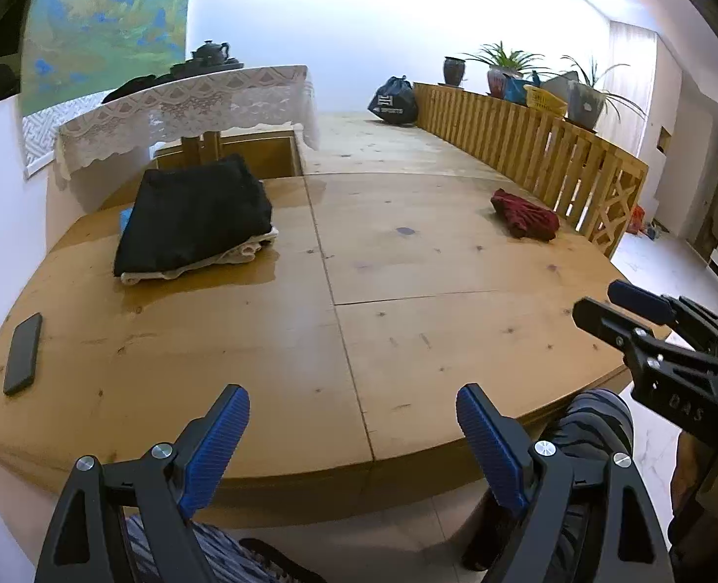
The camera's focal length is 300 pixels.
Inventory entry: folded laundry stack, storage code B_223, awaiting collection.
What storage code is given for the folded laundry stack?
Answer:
B_223
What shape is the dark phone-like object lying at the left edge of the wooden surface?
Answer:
A flat rectangle with rounded corners
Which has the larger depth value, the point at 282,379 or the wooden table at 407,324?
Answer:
The wooden table at 407,324.
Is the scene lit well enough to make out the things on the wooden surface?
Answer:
Yes, the scene is bright enough to see them clearly.
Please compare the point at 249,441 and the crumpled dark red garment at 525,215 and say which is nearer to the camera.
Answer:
The point at 249,441.
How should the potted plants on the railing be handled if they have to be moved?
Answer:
Keep upright and support the pots
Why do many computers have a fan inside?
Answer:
The fan moves air over the parts to keep them from overheating.
